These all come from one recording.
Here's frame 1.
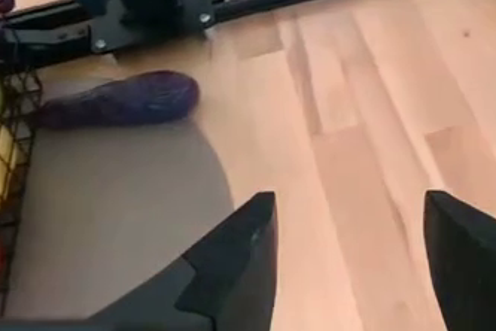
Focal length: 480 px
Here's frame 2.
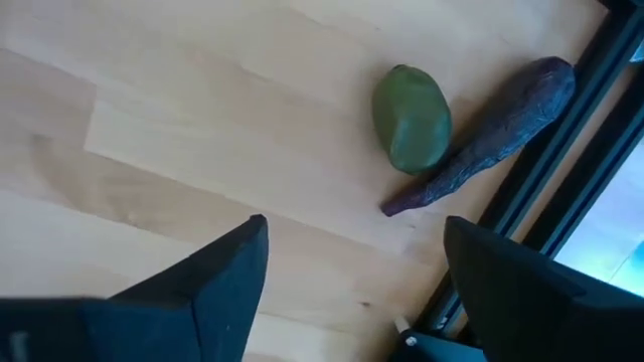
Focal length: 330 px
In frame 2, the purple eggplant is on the right.
